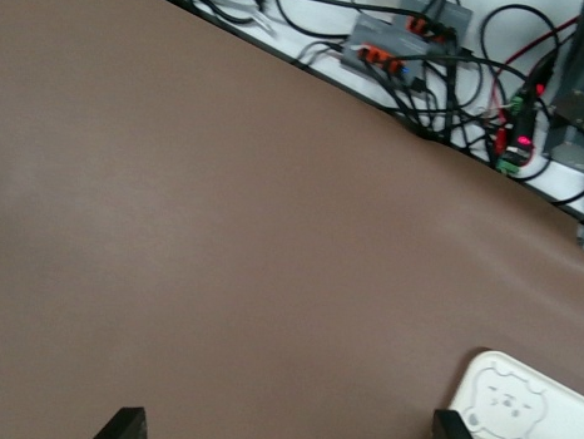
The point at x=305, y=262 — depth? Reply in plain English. Around 57.7 cm.
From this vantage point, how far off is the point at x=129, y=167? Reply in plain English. The camera is 57.7 cm from the point at x=129, y=167.
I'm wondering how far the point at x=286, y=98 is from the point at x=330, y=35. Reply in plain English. I get 10.3 cm.
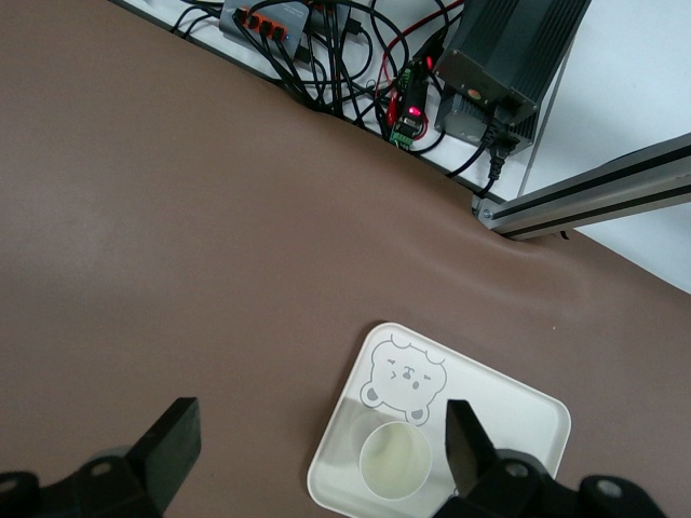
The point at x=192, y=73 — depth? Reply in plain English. Around 48.3 cm.
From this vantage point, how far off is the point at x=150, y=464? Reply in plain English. The camera is 11.6 cm from the point at x=150, y=464.
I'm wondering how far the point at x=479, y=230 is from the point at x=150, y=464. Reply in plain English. I get 49.8 cm.
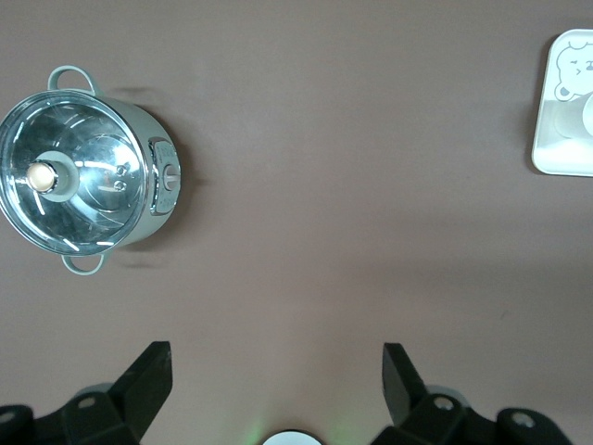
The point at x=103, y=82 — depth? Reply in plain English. Around 62.7 cm.
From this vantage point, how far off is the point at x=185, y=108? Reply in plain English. The camera is 62.4 cm from the point at x=185, y=108.
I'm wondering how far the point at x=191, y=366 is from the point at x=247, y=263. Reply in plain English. I get 24.4 cm.
